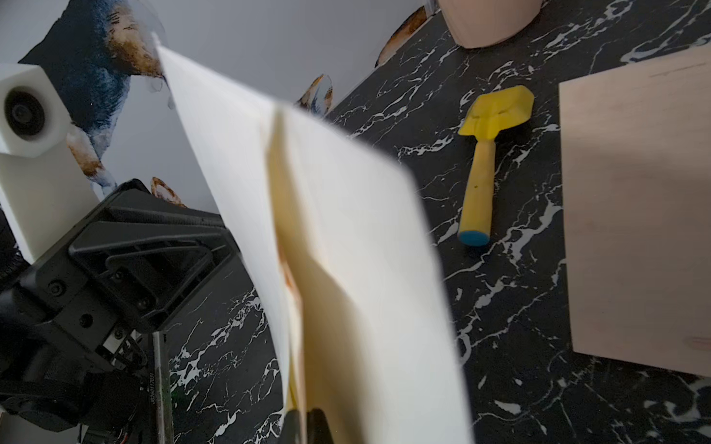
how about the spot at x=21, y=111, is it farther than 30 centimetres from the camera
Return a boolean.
False
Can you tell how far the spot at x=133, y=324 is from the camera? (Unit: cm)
15
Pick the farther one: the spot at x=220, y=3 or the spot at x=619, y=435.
spot at x=220, y=3
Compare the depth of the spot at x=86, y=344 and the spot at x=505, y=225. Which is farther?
spot at x=505, y=225
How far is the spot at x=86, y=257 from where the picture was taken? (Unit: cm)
13
